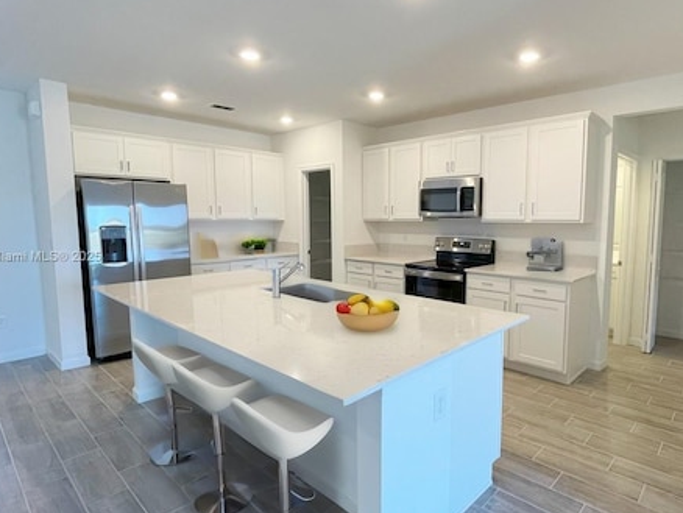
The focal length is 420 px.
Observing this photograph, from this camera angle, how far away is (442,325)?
2.00 m

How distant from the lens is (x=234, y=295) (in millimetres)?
2947

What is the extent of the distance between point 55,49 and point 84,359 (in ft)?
8.90

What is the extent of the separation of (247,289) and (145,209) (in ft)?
6.30

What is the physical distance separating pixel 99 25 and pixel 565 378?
4.18 m

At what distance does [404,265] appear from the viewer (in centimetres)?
442

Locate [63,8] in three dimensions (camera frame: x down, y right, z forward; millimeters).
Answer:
(-1384, -1518, 2589)

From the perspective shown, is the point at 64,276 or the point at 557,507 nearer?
the point at 557,507

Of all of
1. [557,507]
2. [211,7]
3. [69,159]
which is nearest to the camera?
[557,507]

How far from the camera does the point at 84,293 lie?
4400 mm

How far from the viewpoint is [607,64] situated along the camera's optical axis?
2898mm

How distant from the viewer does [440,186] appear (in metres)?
4.35

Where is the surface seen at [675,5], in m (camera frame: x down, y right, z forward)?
(-1.37, 1.82, 2.03)

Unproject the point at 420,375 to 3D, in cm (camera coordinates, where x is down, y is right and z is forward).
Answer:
(45, 31, 154)

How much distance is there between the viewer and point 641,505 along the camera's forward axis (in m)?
1.90

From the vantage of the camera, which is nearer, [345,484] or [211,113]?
[345,484]

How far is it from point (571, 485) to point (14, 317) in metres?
5.07

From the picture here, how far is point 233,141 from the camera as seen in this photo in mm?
5852

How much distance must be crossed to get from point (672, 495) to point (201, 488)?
2.49 meters

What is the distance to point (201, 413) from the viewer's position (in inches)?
127

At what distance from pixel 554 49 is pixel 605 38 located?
319mm

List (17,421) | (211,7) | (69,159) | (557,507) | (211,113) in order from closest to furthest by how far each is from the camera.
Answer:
(557,507), (211,7), (17,421), (69,159), (211,113)

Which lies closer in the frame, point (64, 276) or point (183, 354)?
point (183, 354)
